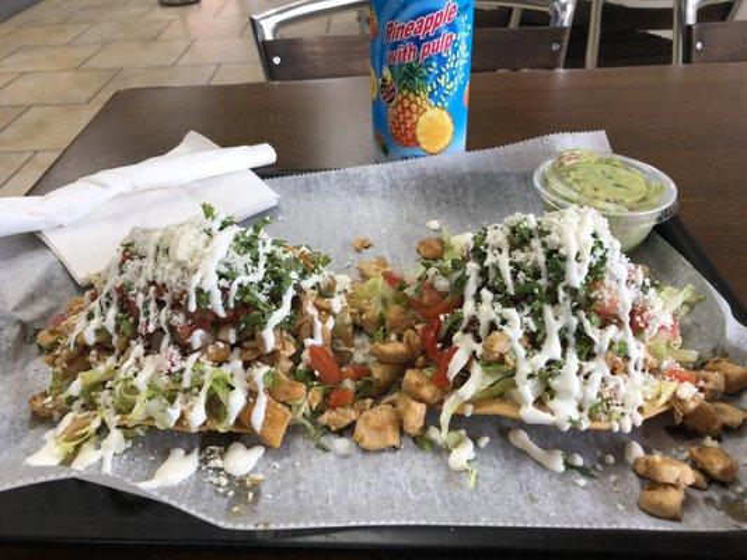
[INFO] 3D distance between the chunk of chicken @ (663,469) and the plastic container of guacamole @ (608,191): 6 inches
[INFO] the green guacamole @ (601,182) rearward offset from the chunk of chicken @ (663,469): 5 inches
[INFO] distance from the surface at (737,165) to the green guacamole @ (601,182): 4 inches
[INFO] the plastic container of guacamole @ (608,191) z distance from camera: 19 inches
[INFO] closer to viewer the surface at (527,97) vs the surface at (730,171): the surface at (730,171)
[INFO] the surface at (737,165) or the surface at (596,77) farther away: the surface at (596,77)
